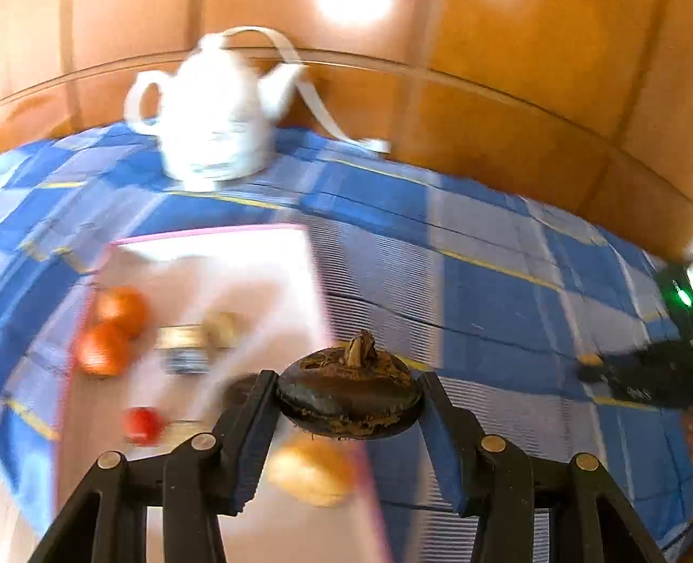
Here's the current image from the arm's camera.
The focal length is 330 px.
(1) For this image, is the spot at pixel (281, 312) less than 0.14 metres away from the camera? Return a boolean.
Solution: False
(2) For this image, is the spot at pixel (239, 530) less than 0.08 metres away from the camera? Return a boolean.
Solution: False
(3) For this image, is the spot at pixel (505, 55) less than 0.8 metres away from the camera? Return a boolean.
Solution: True
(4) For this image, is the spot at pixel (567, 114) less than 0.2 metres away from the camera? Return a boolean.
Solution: False
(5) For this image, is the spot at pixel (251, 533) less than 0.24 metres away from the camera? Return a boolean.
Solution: True
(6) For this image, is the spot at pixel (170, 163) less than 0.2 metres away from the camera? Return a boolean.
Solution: False
